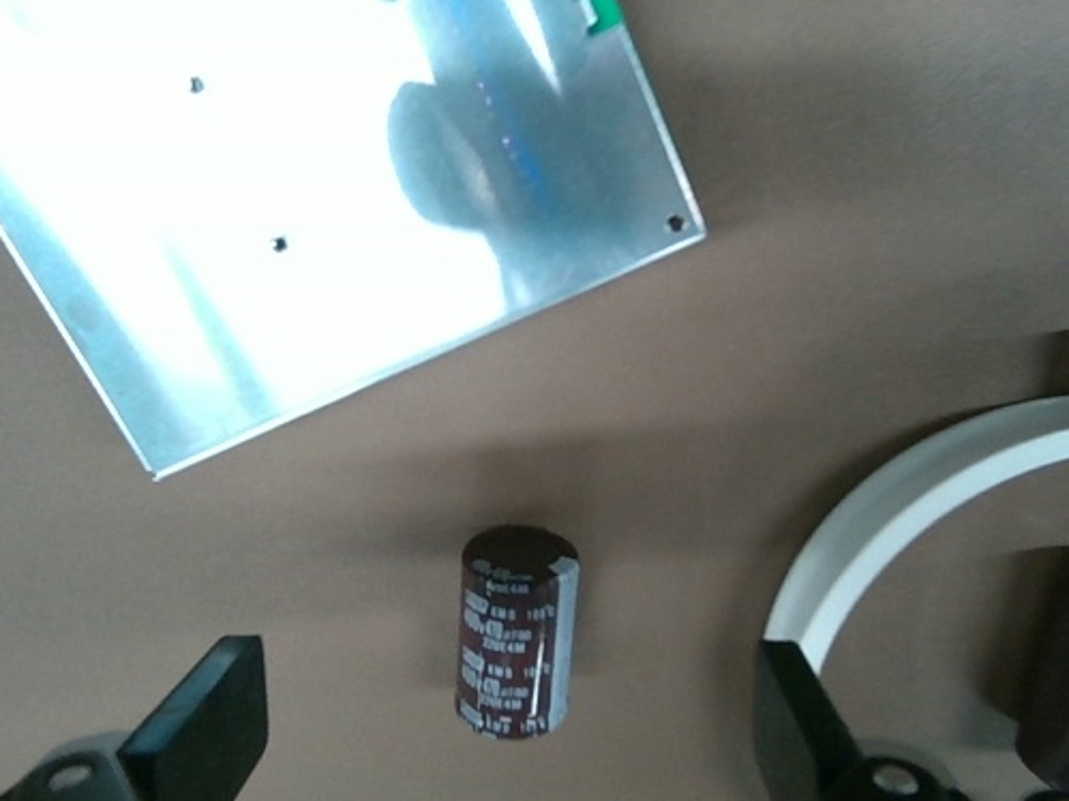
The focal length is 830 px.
### Is the small dark capacitor narrower than 1 cm or not?
no

### Where is the silver plate at x=298, y=138 relative to the white curved bracket in the image, left or right?
left

### To bring the white curved bracket over to the silver plate at x=298, y=138, does the robot need to move it down or up in the image?
up

### Left or right: which way does the small dark capacitor travel to reach the silver plate at x=298, y=138 in this shot?
left

### In the frame, which way do you look from the white curved bracket to find the small dark capacitor: down or up?
down

